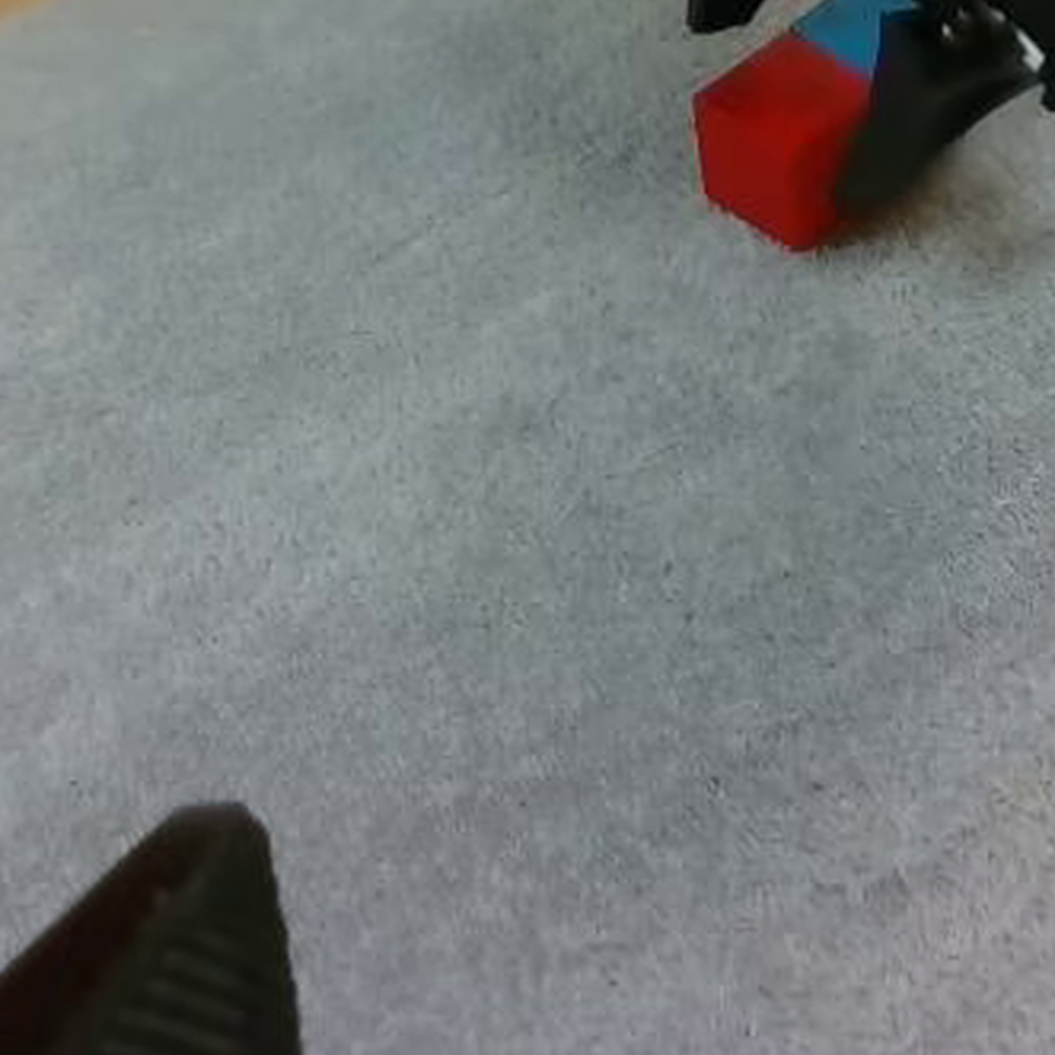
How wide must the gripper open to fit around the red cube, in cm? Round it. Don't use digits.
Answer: four centimetres
